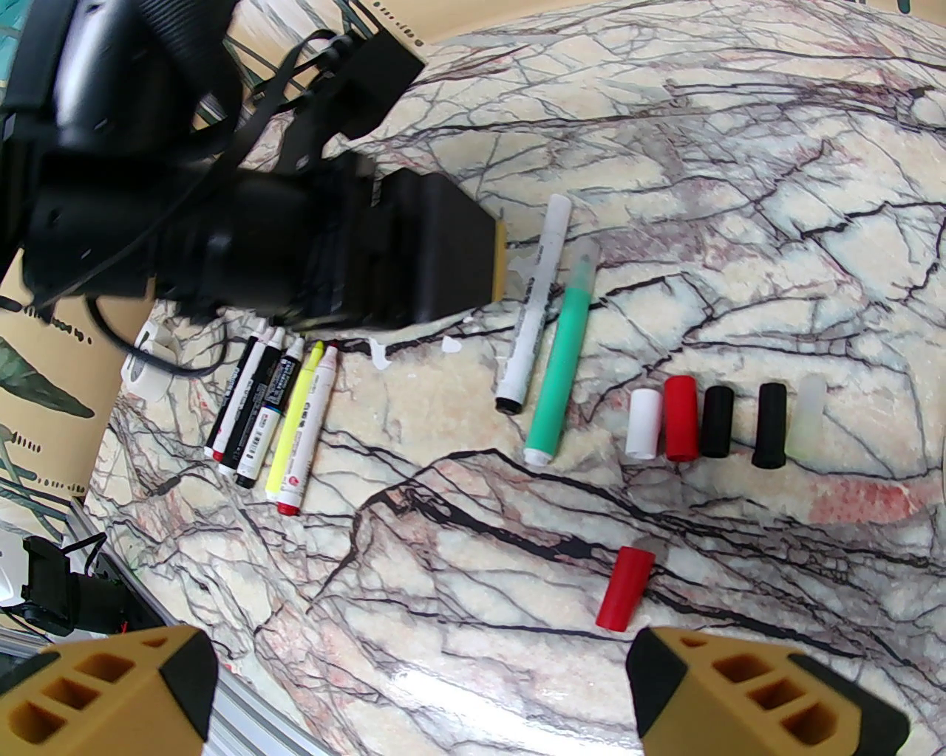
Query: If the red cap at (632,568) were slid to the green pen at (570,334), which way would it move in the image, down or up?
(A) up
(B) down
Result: A
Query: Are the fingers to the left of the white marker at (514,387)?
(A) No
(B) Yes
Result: B
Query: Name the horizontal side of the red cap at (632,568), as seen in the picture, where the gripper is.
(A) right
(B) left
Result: B
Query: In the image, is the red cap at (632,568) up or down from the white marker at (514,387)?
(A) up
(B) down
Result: B
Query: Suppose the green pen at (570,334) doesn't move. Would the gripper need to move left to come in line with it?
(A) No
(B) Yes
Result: A
